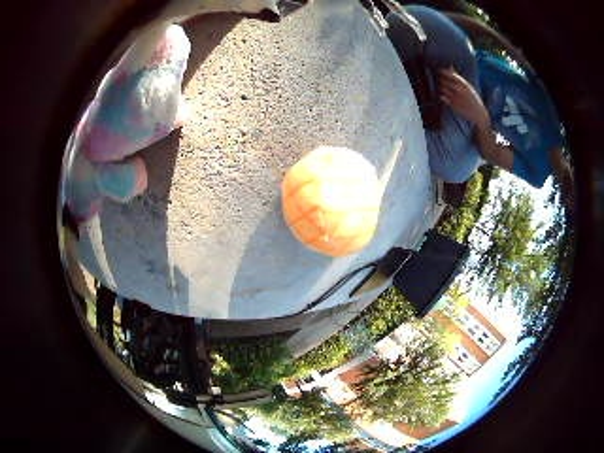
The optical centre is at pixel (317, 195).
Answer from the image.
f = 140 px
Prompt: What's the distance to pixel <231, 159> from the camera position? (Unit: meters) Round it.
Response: 0.11 m.

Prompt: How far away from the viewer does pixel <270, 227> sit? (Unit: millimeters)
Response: 163 mm.

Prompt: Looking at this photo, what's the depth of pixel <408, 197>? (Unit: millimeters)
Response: 342 mm.

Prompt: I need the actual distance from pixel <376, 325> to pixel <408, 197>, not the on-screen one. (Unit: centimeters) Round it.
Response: 527 cm.

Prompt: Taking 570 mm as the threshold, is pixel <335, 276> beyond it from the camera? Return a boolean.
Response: False

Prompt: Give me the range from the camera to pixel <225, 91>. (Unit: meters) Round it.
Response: 0.08 m.

